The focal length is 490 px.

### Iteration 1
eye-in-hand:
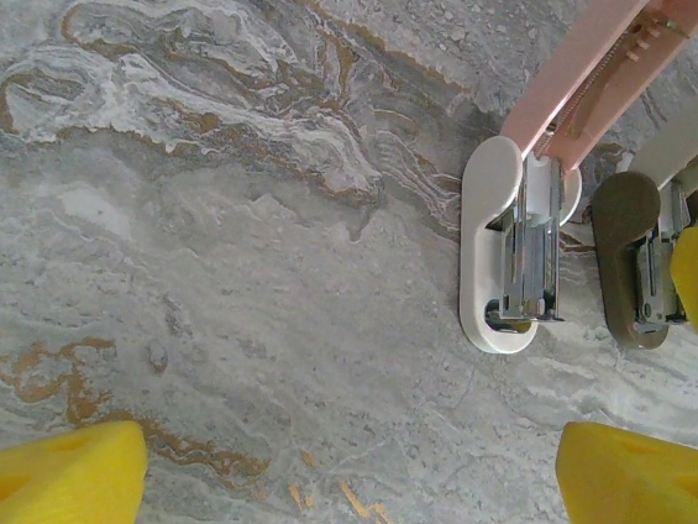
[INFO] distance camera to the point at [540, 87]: 13.8 centimeters.
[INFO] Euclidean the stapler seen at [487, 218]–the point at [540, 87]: 4.0 centimeters.
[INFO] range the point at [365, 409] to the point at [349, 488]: 2.2 centimeters.

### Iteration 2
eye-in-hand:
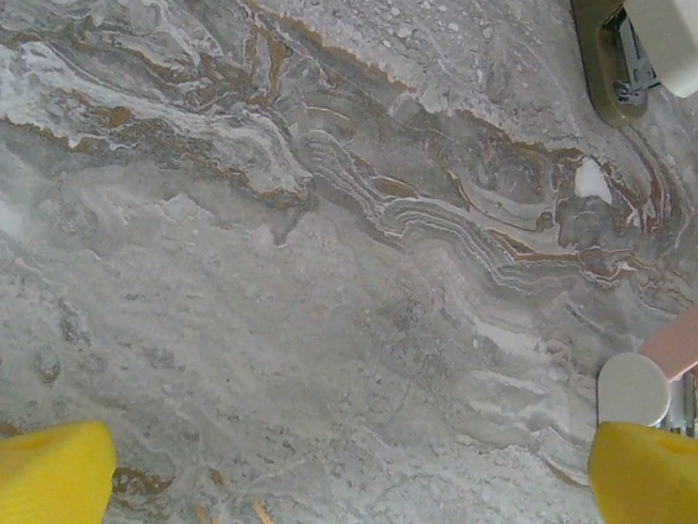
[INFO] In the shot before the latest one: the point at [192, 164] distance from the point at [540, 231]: 10.3 centimeters.
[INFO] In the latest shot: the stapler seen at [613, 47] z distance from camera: 19.9 centimeters.
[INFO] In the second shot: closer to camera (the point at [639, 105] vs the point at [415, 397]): The point at [415, 397].
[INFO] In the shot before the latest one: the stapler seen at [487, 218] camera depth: 14.9 centimeters.
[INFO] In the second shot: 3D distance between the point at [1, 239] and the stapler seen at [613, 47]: 22.4 centimeters.
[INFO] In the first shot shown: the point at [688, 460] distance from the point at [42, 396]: 12.3 centimeters.
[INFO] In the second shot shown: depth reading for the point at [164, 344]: 11.9 centimeters.
